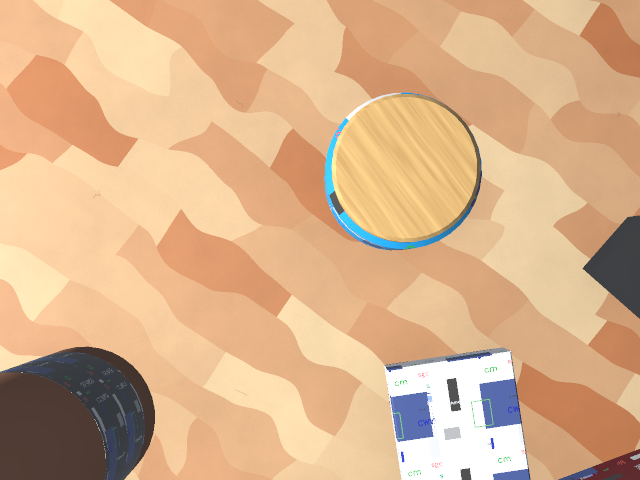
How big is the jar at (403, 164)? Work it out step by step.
Real size ≈ 8.3 cm
Edge pixels: (403, 93), (403, 249)
Size in pixels = 249 - 93 = 156 px
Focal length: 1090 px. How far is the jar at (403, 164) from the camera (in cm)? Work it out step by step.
Depth = focal length * real size / size in pixels = 1090 * 8.3 / 156 = 58.0 cm
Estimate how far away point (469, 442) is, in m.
0.647
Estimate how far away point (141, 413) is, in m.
0.631
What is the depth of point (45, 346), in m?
0.678
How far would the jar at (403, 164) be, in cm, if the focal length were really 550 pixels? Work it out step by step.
Depth = focal length * real size / size in pixels = 550 * 8.3 / 156 = 29.3 cm
